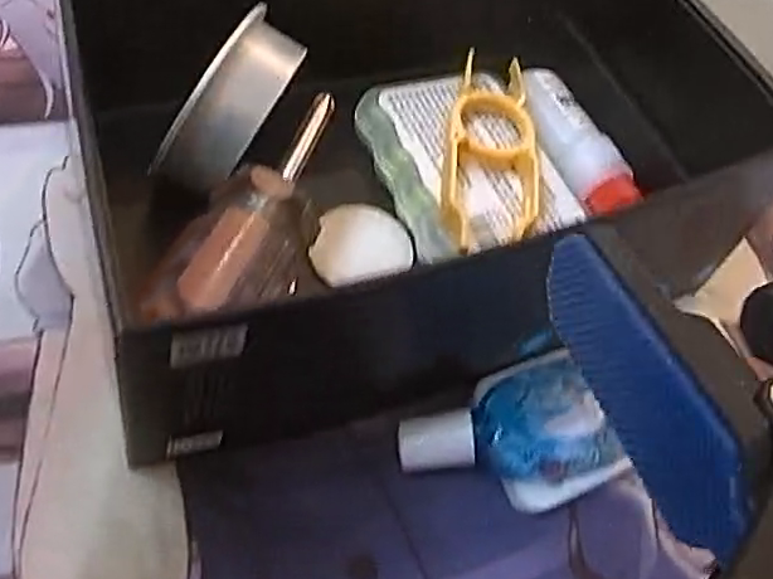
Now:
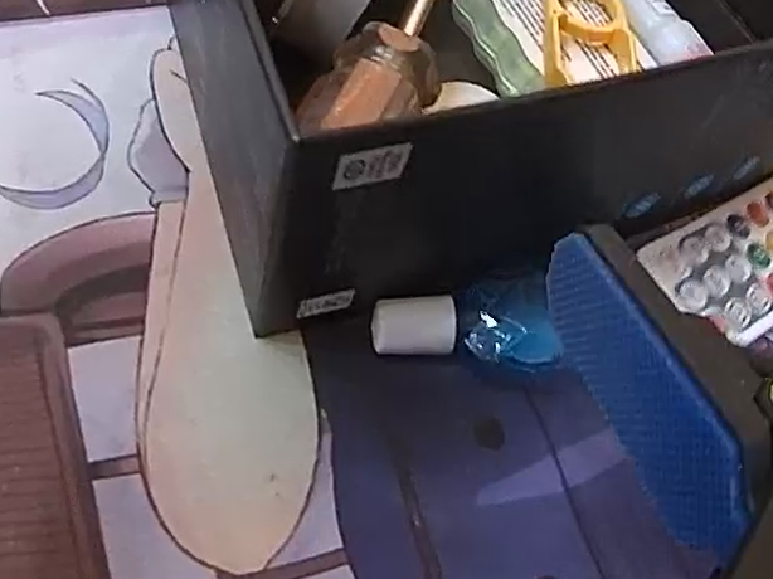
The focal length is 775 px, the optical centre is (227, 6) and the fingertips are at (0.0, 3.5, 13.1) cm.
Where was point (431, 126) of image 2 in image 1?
[267, 311]
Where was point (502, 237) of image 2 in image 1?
[378, 383]
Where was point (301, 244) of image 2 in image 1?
[154, 401]
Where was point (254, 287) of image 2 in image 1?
[127, 421]
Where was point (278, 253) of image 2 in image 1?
[133, 407]
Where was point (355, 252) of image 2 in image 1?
[215, 402]
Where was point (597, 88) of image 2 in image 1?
[466, 256]
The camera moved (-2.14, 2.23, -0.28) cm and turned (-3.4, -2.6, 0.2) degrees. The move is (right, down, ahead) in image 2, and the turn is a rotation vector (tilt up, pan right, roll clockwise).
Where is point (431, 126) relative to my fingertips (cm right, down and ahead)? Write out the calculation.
Match in image 1: (267, 311)
Lens distortion: too large to triangulate
Depth ≈ 12.1 cm
Right of the camera = (x - centre x) · depth / focal length = (431 - 227) · 12.1 / 775 = 3.2 cm
Down from the camera = (y - centre y) · depth / focal length = (126 - 6) · 12.1 / 775 = 1.9 cm
Offset = (right, down, depth) - fingertips = (3.2, 1.9, 12.1) - (0.0, 3.5, 13.1) = (3.2, -1.6, -1.0) cm
Would the fingertips close on that exact spot? maybe
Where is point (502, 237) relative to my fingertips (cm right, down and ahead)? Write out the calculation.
Match in image 1: (378, 383)
Lens distortion: too large to triangulate
Depth ≈ 15.7 cm
Right of the camera ≈ 6.0 cm
Down from the camera ≈ 5.1 cm
Offset = (right, down, depth) - fingertips = (6.0, 5.1, 15.7) - (0.0, 3.5, 13.1) = (6.0, 1.6, 2.6) cm
Would the fingertips close on that exact spot? no
